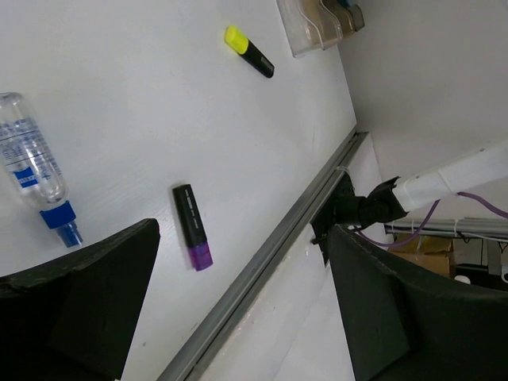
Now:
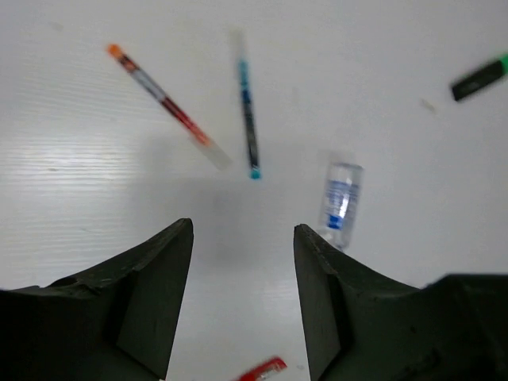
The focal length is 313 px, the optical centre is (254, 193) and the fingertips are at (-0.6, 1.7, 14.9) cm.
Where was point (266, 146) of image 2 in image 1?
out of view
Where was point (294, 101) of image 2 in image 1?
out of view
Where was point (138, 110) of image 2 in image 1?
out of view
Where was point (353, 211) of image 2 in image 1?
[43, 152]
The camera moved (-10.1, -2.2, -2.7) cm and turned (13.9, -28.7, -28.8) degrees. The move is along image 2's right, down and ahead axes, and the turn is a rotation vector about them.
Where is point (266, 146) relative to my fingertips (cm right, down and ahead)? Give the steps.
In image 1: out of view, so can't triangulate
Depth by eye ≈ 31.1 cm
Right of the camera = (x − centre x) × depth ÷ focal length = (266 − 254) × 31.1 ÷ 313 = 1.2 cm
Down from the camera = (y − centre y) × depth ÷ focal length = (146 − 193) × 31.1 ÷ 313 = -4.7 cm
From the fingertips = (right, down, depth) − fingertips = (1.2, -4.7, 31.1) − (-0.6, 1.7, 14.9) = (1.8, -6.4, 16.2) cm
Would the fingertips close on that exact spot? no
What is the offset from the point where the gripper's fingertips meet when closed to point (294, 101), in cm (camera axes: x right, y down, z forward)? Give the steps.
In image 1: out of view, so can't triangulate
Depth by eye ≈ 31.7 cm
Right of the camera = (x − centre x) × depth ÷ focal length = (294 − 254) × 31.7 ÷ 313 = 4.1 cm
Down from the camera = (y − centre y) × depth ÷ focal length = (101 − 193) × 31.7 ÷ 313 = -9.3 cm
From the fingertips = (right, down, depth) − fingertips = (4.1, -9.3, 31.7) − (-0.6, 1.7, 14.9) = (4.7, -11.0, 16.8) cm
Would the fingertips close on that exact spot? no
